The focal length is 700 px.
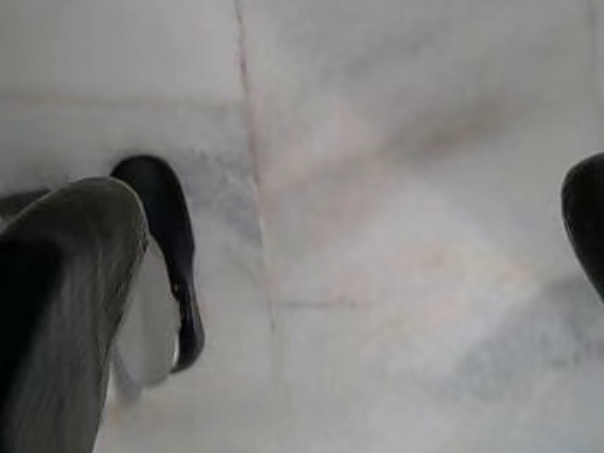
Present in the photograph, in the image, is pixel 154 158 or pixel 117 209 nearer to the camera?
pixel 117 209

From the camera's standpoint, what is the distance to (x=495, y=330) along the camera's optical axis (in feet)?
2.219

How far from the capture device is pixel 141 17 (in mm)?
573

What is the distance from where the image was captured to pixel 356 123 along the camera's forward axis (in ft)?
2.028

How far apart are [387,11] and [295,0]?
0.272ft

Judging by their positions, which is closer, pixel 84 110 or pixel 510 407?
pixel 84 110

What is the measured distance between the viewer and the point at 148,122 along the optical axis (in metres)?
0.590

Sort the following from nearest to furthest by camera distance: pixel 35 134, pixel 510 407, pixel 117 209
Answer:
pixel 117 209, pixel 35 134, pixel 510 407

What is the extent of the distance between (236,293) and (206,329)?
0.142 ft

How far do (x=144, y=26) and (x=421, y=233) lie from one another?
1.020ft

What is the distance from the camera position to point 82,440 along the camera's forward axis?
0.082 metres

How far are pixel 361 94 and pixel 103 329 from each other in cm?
54.8

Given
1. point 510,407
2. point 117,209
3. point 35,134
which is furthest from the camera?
point 510,407

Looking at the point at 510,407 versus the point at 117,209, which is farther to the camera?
the point at 510,407

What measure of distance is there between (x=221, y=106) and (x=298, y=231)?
0.132 meters

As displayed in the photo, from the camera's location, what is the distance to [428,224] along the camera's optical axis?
2.119ft

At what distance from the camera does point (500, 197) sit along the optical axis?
0.652 meters

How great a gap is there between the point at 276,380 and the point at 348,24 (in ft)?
1.083

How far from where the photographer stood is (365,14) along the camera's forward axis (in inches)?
23.66

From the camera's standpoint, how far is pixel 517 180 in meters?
0.652

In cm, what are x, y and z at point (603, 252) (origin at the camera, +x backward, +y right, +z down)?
(-9.9, 4.1, 0.3)

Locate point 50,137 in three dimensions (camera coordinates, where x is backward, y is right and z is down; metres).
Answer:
(-0.580, -0.220, -0.077)

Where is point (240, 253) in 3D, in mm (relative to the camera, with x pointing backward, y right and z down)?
(-624, -57, 24)
